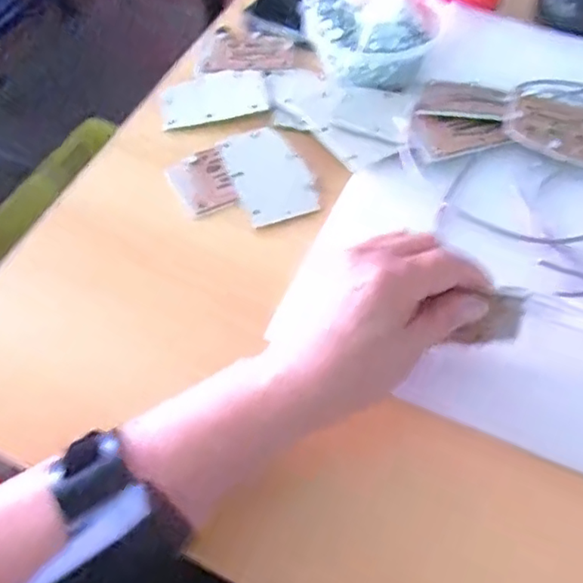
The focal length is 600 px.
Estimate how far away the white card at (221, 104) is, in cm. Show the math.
Opposite edges: (160, 108), (266, 86)
Physical size: about 8.8 cm
Size in pixels = sqrt((266 - 160)^2 + (108 - 86)^2) = 108 px
Distance from the camera = focal length * physical size / size in pixels = 600 * 8.8 / 108 = 48.9 cm
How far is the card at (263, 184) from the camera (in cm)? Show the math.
Opposite edges: (251, 130), (290, 219)
Physical size: about 7.1 cm
Size in pixels = sqrt((290 - 251)^2 + (219 - 130)^2) = 97 px
Distance from the camera = focal length * physical size / size in pixels = 600 * 7.1 / 97 = 43.9 cm
